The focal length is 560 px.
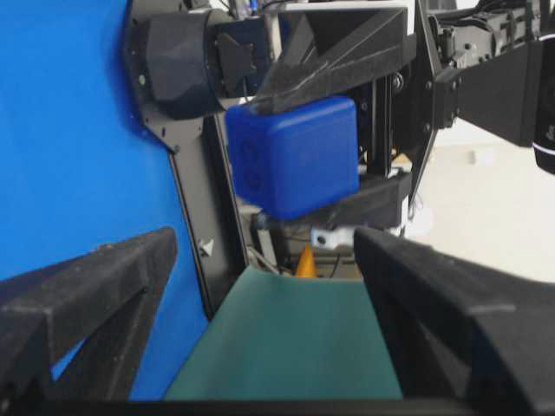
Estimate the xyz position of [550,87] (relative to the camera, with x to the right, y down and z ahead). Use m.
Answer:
(0.136, -0.063, 0.277)

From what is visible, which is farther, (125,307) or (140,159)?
(140,159)

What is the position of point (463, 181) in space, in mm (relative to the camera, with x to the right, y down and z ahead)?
(1076, -189, 3193)

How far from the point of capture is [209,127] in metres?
0.830

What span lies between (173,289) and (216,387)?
13.3 cm

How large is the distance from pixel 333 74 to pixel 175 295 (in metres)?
0.549

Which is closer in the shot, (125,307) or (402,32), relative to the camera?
(125,307)

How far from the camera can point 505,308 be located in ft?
0.283

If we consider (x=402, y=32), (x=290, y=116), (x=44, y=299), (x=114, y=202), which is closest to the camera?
(x=44, y=299)

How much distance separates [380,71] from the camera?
0.235m

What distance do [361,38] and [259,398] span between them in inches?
21.48

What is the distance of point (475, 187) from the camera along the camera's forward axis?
10.431 feet

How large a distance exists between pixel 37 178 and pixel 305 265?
247.8 cm

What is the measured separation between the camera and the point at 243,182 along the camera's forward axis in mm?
225

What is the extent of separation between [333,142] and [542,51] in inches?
5.37

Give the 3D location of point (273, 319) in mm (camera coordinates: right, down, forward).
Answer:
(0, 153, 822)

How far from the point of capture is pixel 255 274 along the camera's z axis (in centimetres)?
92.7

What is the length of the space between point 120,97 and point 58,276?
0.544 m

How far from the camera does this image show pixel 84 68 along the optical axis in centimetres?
55.6

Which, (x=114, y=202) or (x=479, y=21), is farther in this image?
(x=114, y=202)

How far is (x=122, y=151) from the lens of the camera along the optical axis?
61.8 centimetres

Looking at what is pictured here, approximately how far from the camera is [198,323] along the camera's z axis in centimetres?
77.9

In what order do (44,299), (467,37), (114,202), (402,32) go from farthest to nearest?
(114,202)
(467,37)
(402,32)
(44,299)
